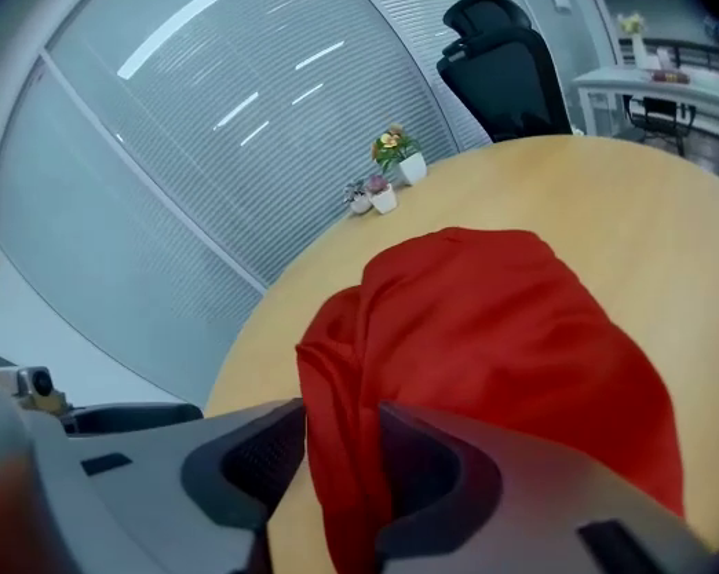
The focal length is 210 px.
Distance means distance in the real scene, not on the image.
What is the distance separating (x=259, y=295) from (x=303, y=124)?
70.7cm

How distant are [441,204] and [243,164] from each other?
26.88 inches

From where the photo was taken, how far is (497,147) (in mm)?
410

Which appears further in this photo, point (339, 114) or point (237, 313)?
point (237, 313)

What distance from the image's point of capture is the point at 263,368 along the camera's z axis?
312 millimetres

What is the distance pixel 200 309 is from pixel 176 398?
31.67 inches

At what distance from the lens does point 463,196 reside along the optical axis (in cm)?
33.9

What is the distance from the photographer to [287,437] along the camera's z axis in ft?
0.237

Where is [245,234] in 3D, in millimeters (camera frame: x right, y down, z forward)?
(-445, -212, 741)

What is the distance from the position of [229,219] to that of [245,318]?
45.7 cm

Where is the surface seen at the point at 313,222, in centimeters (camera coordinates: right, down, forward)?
(-18.3, -26.2, 80.5)

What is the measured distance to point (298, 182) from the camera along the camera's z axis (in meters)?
0.714

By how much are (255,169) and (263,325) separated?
1.910 feet

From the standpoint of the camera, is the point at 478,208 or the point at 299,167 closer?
the point at 478,208

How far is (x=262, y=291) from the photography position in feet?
2.777

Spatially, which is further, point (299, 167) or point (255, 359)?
point (299, 167)

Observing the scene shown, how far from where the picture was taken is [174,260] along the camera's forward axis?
0.660 m

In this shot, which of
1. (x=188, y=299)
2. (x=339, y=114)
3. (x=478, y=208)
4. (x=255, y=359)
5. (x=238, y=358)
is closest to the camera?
(x=478, y=208)

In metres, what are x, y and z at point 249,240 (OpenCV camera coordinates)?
(-0.434, -0.192, 0.757)

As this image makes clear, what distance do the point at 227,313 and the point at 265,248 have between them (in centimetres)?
35.9

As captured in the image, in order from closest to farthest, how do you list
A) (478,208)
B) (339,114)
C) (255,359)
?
1. (478,208)
2. (255,359)
3. (339,114)

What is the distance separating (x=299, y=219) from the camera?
30.83 inches

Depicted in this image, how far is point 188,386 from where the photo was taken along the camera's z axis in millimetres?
949
